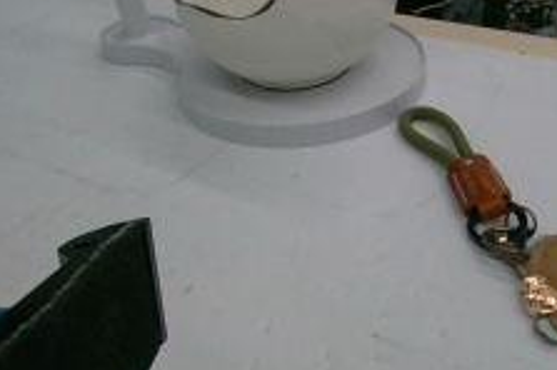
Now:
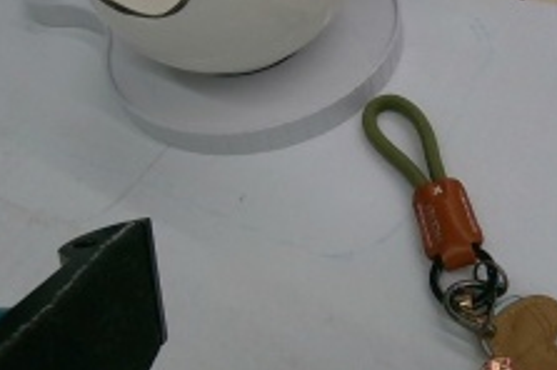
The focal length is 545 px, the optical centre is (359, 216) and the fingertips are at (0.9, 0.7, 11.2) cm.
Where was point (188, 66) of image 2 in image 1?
[254, 73]
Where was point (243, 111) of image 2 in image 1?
[297, 112]
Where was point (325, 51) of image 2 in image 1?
[365, 75]
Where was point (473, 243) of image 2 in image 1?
[504, 196]
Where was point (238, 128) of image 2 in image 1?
[294, 122]
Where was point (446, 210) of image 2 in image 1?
[478, 177]
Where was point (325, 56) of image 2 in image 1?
[365, 79]
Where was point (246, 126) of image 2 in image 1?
[300, 121]
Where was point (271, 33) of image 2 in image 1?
[324, 48]
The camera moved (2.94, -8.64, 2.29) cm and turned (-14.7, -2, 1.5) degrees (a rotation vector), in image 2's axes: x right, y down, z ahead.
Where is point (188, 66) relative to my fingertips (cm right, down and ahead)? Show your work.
Match in image 1: (254, 73)
Lens distortion: small
With the camera's turn undone = (254, 73) rotated by (14.7, 2, -1.5) degrees = (257, -86)
Shift in y = -86 - 66 = -152 px
Pixels from centre = -86 - 216 = -302 px
Depth = (focal length × move down - pixels from centre × move ahead) / shift = (545 × (-8.64) - (-302) × 2.29) / (-152) = (-4708.8 - (-691.58)) / (-152) = -4017.22 / (-152) = 26.4 cm
Right of the camera = (x - centre x) × depth / focal length = (188 - 359) × 26.4 / 545 = -8.3 cm
Down from the camera = (y - centre y) × depth / focal length = (66 - 216) × 26.4 / 545 = -7.3 cm
From the fingertips = (right, down, depth) - fingertips = (-8.3, -7.3, 26.4) - (0.9, 0.7, 11.2) = (-9.2, -8.0, 15.2) cm
Between the fingers? no
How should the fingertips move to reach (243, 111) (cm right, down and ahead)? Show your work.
Match in image 1: (297, 112)
Lens distortion: small
With the camera's turn undone = (297, 112) rotated by (14.7, 2, -1.5) degrees = (307, -42)
Shift in y = -42 - 111 = -153 px
Pixels from centre = -42 - 216 = -258 px
Depth = (focal length × move down - pixels from centre × move ahead) / shift = (545 × (-8.64) - (-258) × 2.29) / (-153) = (-4708.8 - (-590.82)) / (-153) = -4117.98 / (-153) = 26.9 cm
Right of the camera = (x - centre x) × depth / focal length = (243 - 359) × 26.9 / 545 = -5.7 cm
Down from the camera = (y - centre y) × depth / focal length = (111 - 216) × 26.9 / 545 = -5.2 cm
From the fingertips = (right, down, depth) - fingertips = (-5.7, -5.2, 26.9) - (0.9, 0.7, 11.2) = (-6.6, -5.9, 15.7) cm
Between the fingers? no
